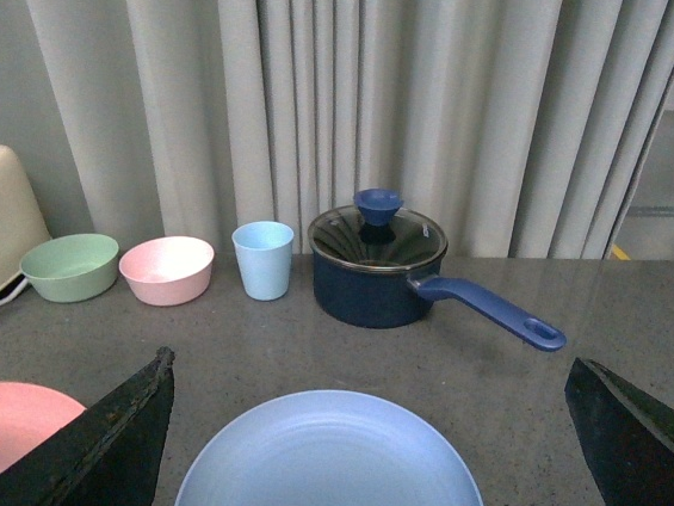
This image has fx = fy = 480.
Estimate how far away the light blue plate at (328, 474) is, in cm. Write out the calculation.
Real span ≈ 21.0 cm
Edges: (190, 467), (467, 467)
Span in pixels = 467 − 190 = 277 px
Depth = focal length × real span ÷ span in pixels = 480 × 21.0 ÷ 277 = 36.4 cm
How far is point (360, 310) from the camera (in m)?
0.55
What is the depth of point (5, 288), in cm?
60.5
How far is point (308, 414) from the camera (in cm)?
42.0
